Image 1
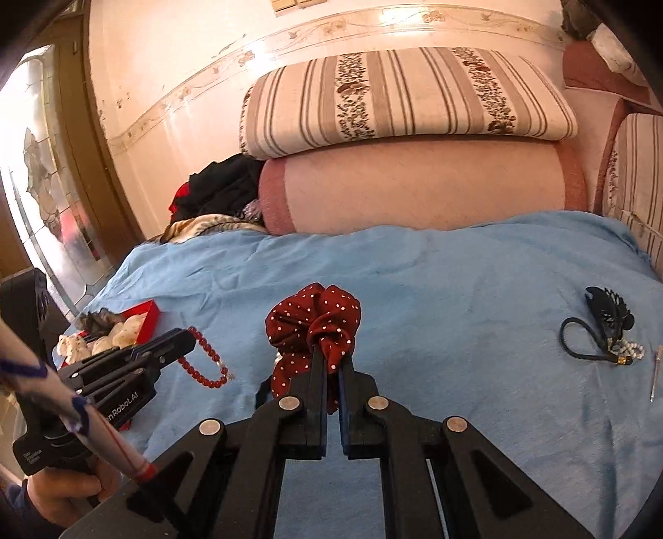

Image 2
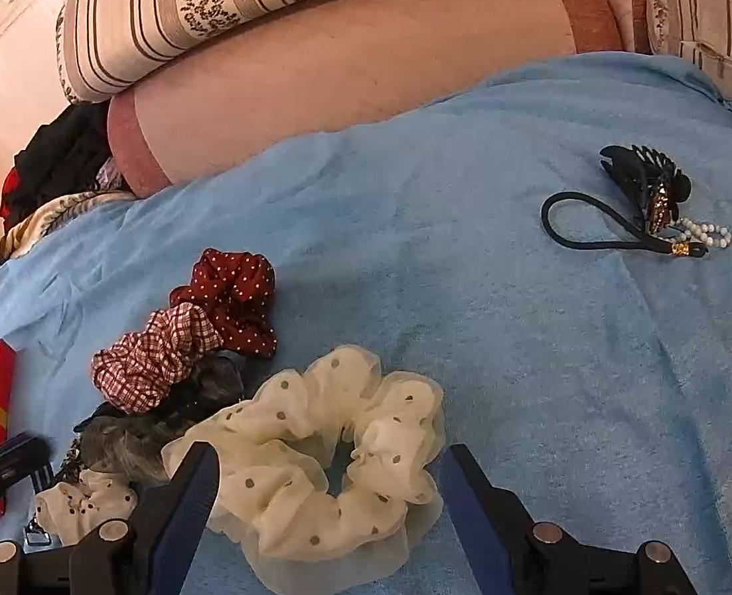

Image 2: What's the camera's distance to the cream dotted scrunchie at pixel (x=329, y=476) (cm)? 17.8
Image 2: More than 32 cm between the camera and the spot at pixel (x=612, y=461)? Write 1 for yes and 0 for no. 0
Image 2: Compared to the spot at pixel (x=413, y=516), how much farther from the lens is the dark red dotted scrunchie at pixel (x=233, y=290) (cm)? 8.5
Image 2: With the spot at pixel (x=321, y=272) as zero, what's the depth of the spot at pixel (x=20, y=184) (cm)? 33.3
